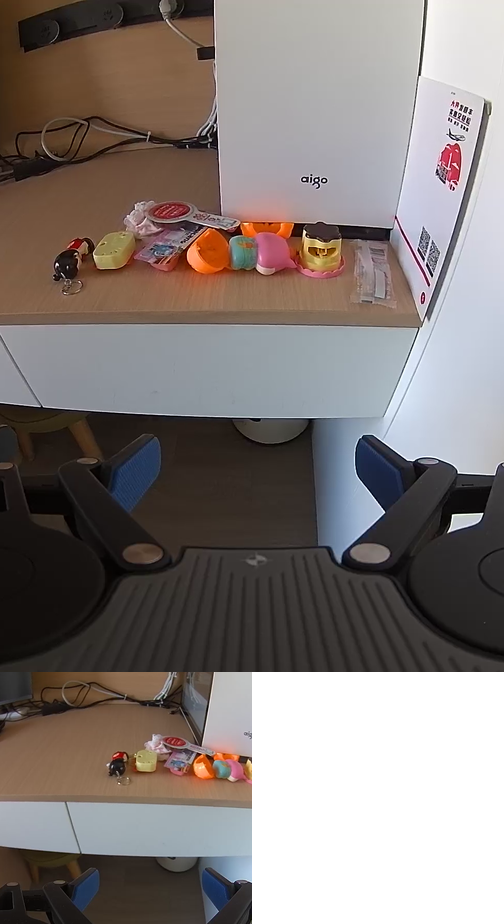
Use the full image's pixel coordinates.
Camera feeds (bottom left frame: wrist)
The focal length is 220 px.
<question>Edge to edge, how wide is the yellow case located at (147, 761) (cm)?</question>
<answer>3.9 cm.</answer>
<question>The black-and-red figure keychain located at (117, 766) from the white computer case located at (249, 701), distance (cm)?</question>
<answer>29.6 cm.</answer>
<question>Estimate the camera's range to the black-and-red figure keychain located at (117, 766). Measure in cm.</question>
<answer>38.8 cm.</answer>
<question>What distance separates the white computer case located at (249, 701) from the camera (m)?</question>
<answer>0.362 m.</answer>
